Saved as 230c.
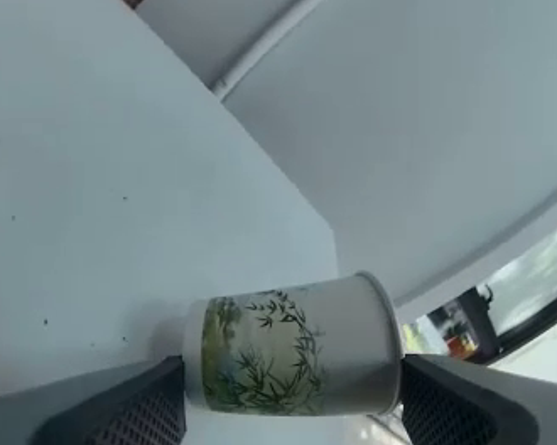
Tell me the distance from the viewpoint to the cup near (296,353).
0.080 meters
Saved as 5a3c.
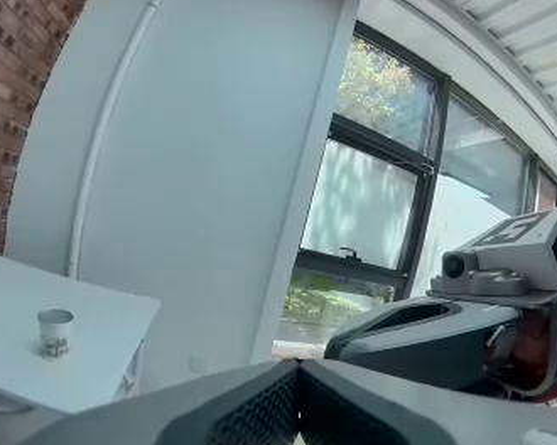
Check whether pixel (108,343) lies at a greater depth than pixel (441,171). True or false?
False
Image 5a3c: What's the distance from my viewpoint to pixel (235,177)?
1.115 meters
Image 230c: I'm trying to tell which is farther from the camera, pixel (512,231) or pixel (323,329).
Pixel (512,231)
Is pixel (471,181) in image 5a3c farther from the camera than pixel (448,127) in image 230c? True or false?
True
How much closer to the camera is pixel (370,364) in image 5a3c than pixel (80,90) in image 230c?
0.097 meters
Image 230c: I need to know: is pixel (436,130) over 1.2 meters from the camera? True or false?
False
